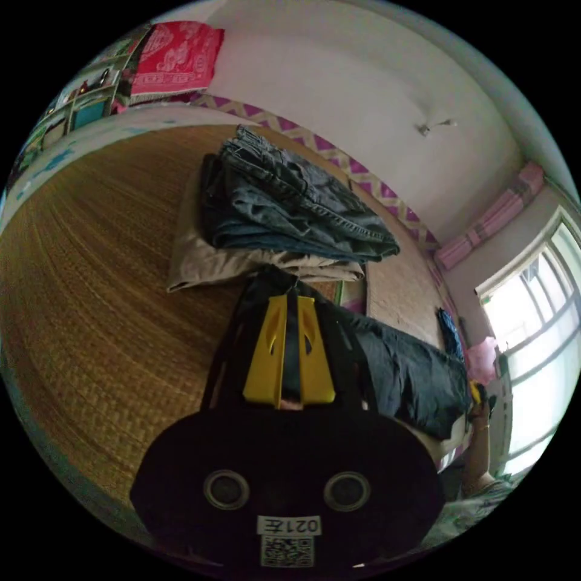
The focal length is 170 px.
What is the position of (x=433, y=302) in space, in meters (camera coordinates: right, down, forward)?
(0.886, 0.046, 0.880)

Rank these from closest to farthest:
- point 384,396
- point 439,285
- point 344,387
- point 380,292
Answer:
point 344,387 → point 384,396 → point 380,292 → point 439,285

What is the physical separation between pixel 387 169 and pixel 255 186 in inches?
76.12

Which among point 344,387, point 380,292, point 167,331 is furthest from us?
point 380,292

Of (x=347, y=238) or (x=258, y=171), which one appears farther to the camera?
(x=347, y=238)

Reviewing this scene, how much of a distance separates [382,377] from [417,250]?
62.14 inches

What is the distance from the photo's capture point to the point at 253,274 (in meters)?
0.27

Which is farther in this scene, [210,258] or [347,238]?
[347,238]

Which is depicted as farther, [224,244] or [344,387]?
[224,244]

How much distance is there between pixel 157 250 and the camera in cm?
22.2

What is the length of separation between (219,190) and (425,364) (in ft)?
2.42

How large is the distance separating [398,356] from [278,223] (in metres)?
0.44

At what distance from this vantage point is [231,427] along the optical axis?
4.5cm

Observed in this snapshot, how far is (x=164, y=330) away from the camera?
7.23 inches

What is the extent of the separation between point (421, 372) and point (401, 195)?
1.92 m

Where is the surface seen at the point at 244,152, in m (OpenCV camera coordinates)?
(-0.062, -0.183, 0.169)

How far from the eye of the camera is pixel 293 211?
0.849ft

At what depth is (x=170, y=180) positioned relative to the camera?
30.5 cm

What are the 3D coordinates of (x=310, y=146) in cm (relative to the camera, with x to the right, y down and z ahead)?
(17.8, -152.5, 136.9)

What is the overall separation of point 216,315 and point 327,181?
0.43 metres

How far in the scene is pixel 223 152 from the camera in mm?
157

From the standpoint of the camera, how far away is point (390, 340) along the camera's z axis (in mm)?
409

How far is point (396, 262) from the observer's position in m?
0.80
